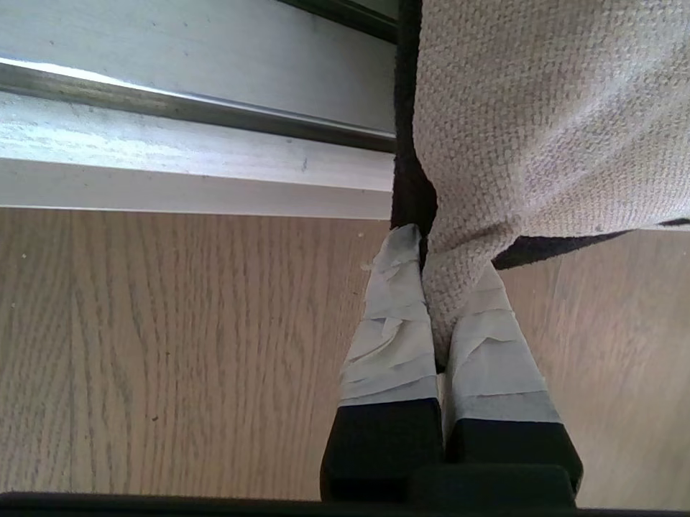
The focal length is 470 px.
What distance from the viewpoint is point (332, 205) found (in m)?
0.21

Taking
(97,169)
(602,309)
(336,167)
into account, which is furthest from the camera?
(602,309)

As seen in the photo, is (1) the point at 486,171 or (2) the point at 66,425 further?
(2) the point at 66,425

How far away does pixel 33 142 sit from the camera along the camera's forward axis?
0.14 m

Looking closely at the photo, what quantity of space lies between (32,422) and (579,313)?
537 millimetres

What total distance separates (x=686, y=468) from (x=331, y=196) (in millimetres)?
1455

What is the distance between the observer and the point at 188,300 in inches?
10.09

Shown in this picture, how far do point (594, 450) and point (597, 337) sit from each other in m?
0.21

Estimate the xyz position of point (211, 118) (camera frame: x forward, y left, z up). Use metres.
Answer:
(0.164, 0.045, 0.048)

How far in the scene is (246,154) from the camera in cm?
17.5

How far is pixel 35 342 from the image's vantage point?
21.9 centimetres

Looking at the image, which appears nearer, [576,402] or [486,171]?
[486,171]

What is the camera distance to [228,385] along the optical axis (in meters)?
0.28

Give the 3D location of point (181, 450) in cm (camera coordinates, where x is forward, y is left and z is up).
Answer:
(27.1, 9.2, -10.9)

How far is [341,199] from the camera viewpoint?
0.21 m

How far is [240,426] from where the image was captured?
0.954ft

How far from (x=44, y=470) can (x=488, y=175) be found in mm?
246

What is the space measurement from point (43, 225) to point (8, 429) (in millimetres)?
93

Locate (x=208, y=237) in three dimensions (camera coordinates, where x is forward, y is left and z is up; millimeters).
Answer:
(256, 72, 11)

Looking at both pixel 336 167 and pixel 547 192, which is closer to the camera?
pixel 547 192

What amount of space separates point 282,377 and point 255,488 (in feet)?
0.25

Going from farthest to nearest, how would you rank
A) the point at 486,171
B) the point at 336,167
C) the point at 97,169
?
the point at 336,167
the point at 97,169
the point at 486,171

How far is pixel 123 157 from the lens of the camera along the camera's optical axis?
0.15 metres
